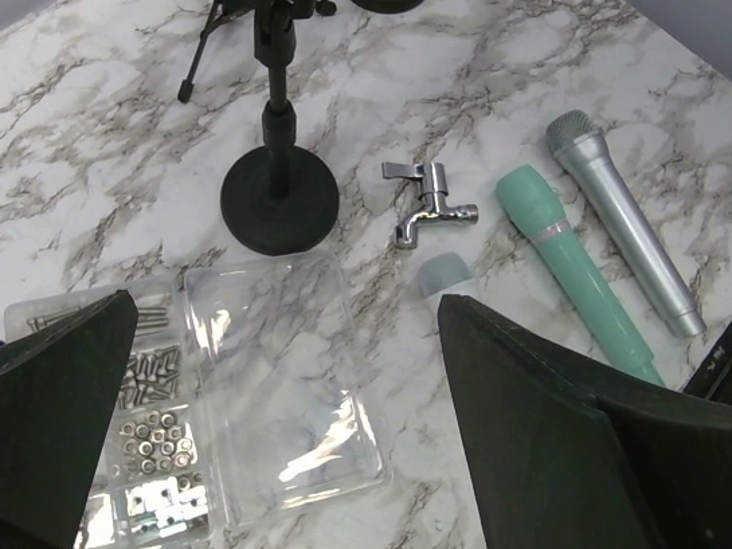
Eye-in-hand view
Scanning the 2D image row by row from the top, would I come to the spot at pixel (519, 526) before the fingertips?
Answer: No.
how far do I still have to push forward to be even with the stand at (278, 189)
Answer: Around 9.9 inches.
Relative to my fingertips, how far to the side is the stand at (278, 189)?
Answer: 0.9 inches left.
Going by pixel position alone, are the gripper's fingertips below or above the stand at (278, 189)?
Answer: Below.
